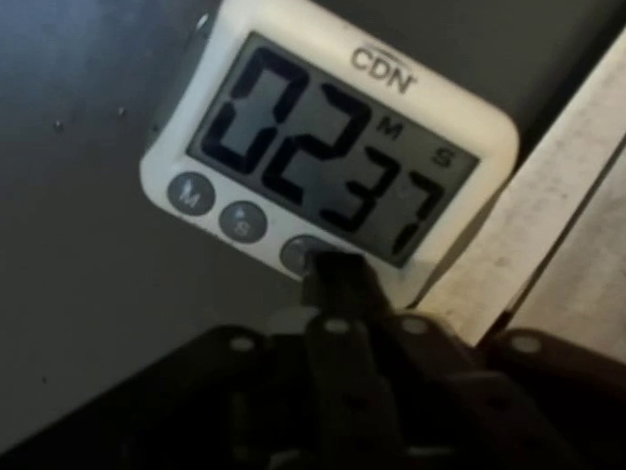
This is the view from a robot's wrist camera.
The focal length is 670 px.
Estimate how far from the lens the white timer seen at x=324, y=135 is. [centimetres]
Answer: 16.4 cm
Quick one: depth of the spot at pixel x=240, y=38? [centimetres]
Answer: 15.4 cm
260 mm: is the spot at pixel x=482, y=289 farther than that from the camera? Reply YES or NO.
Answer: NO
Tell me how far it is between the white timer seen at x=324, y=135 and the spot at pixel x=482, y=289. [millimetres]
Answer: 68 mm
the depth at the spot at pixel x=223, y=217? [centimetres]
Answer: 16.8 cm
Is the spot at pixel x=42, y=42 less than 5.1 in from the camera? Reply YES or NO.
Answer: NO
